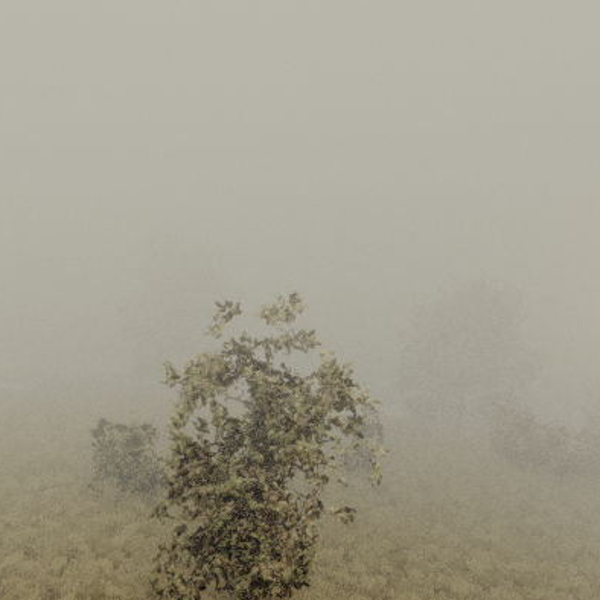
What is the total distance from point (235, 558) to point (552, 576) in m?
10.9

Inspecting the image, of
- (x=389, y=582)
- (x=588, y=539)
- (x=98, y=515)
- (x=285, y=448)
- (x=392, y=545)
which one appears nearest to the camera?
(x=285, y=448)

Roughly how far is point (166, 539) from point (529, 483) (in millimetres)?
21817

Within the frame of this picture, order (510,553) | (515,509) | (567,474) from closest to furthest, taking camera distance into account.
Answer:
1. (510,553)
2. (515,509)
3. (567,474)

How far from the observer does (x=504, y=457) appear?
32819 mm

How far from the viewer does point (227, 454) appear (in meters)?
8.74

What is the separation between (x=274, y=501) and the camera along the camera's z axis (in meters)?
8.73

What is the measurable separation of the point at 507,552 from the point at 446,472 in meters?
10.2

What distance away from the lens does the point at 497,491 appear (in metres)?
24.1

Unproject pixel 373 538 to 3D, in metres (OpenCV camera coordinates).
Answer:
(2.24, 7.52, 15.08)

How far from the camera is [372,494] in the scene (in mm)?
20952

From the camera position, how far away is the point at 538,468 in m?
32.4

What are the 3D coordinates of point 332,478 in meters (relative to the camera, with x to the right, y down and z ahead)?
(1.42, 8.44, 22.40)

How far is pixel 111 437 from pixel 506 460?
28.3 m

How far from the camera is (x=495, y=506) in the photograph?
20.9 meters

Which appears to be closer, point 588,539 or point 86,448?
point 588,539

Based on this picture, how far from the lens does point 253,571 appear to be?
8253 mm

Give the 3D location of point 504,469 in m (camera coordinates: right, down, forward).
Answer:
(12.22, 10.50, 30.43)

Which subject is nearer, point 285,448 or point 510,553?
point 285,448

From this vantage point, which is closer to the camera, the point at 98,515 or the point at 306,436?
the point at 306,436
